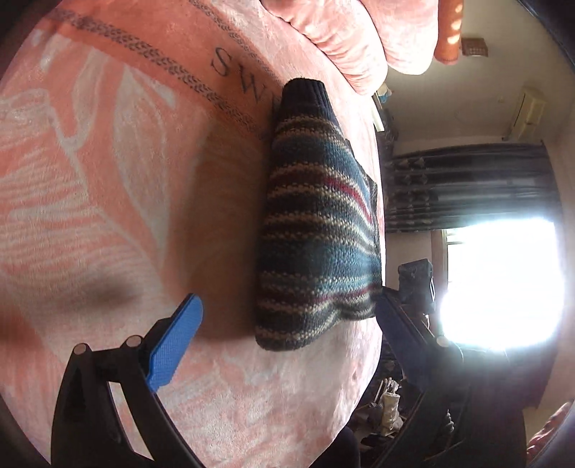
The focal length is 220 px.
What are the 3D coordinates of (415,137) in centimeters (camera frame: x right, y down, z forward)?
(165.0, -127.7, 229.9)

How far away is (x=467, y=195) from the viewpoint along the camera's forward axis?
75.22 inches

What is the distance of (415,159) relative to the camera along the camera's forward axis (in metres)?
2.313

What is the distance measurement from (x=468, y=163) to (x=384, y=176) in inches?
45.89

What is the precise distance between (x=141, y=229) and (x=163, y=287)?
1.18 inches

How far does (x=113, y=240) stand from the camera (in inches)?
2.88

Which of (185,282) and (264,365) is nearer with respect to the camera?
(185,282)

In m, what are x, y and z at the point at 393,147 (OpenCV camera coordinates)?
(1.251, -1.066, 2.264)

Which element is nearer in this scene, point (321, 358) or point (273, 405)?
point (273, 405)

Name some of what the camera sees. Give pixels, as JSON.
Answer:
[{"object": "folded striped knitted sweater", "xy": [316, 223]}]

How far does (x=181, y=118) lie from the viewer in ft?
0.344

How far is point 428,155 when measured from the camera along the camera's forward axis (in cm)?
222.2

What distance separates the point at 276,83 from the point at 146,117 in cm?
16.4

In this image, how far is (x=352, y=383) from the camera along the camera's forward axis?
1.177 ft

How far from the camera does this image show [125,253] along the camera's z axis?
0.077 meters

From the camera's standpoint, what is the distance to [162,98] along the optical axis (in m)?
0.093

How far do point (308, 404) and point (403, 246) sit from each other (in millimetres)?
2511

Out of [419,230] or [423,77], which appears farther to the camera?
[419,230]
